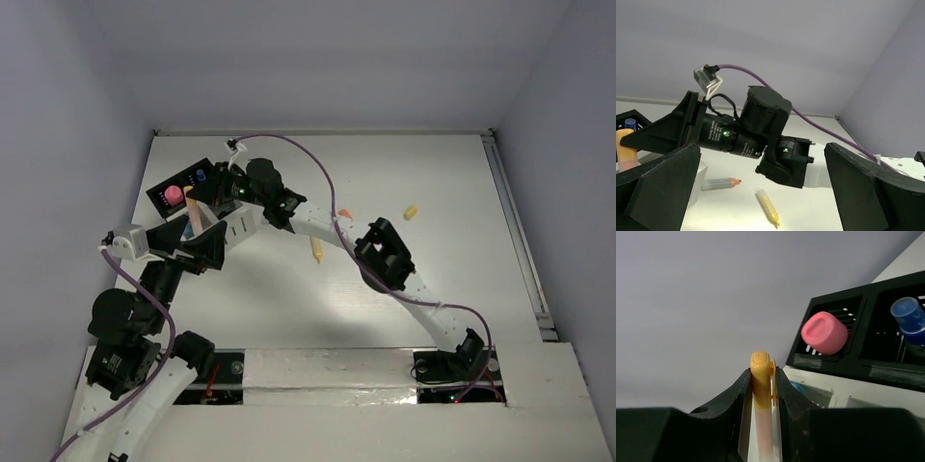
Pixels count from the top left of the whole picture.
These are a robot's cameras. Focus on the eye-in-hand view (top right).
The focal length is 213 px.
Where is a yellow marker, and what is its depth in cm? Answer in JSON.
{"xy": [769, 208], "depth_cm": 52.8}
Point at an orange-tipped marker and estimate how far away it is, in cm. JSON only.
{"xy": [721, 183], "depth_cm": 53.5}
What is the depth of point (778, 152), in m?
0.335
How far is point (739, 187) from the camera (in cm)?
55.9
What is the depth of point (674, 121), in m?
0.308
